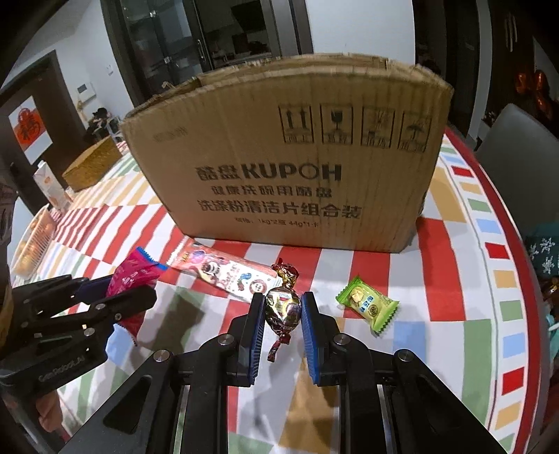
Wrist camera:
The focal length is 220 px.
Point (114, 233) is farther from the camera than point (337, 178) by 150 mm.
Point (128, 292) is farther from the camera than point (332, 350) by 41 mm.
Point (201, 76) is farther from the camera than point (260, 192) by 45 mm.
